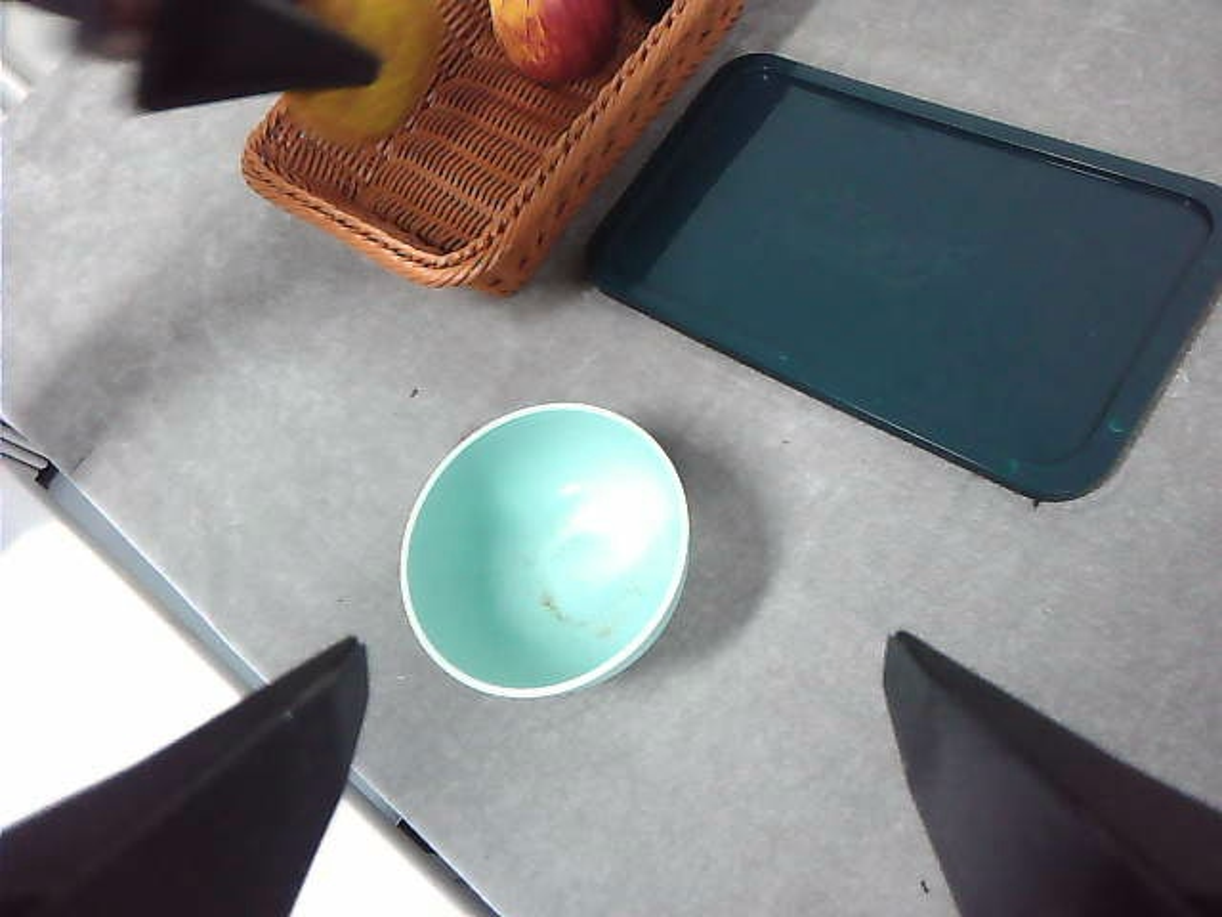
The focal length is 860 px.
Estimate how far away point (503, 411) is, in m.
0.43
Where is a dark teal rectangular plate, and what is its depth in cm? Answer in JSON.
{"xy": [919, 268], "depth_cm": 39.5}
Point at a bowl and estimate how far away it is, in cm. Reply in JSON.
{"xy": [543, 551], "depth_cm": 39.4}
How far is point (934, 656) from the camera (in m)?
0.11
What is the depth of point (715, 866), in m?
0.32
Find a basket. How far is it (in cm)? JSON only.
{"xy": [478, 153], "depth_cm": 49.6}
